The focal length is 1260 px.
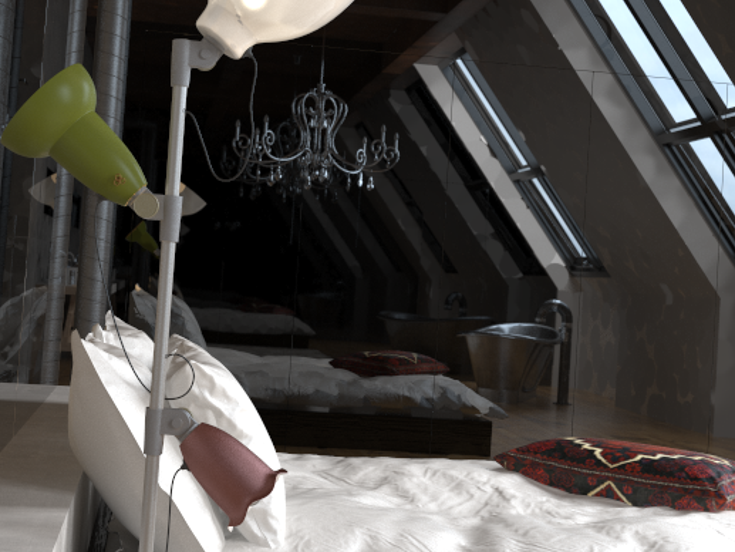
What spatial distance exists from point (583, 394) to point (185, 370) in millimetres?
3648

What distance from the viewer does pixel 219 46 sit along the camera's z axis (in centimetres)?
203

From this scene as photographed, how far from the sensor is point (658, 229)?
5.94 metres

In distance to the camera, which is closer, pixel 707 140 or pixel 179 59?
pixel 179 59

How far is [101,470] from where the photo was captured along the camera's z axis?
8.31ft

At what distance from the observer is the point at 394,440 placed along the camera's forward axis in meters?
5.74

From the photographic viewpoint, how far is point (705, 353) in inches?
236

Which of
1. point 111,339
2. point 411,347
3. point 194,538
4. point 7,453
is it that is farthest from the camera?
point 411,347

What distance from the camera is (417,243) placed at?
5.76m

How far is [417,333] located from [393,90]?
1.11 meters

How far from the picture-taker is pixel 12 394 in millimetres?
3133

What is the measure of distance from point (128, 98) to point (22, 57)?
2767 millimetres

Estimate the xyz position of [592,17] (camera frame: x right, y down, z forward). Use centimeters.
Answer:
(105, -121, 588)

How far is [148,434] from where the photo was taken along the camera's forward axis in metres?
2.02

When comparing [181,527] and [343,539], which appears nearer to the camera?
[181,527]

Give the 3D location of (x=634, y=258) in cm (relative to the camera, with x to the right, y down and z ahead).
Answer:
(124, -8, 592)

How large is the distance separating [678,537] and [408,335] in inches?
111

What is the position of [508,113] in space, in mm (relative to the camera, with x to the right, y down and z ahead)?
(649, -752, 5818)

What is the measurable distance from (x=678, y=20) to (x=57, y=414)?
11.9 feet

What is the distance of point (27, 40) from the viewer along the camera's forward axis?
288 centimetres

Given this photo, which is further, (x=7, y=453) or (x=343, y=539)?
(x=7, y=453)

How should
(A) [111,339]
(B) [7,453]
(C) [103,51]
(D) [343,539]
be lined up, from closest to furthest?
(D) [343,539]
(B) [7,453]
(A) [111,339]
(C) [103,51]

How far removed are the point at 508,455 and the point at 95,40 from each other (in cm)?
266
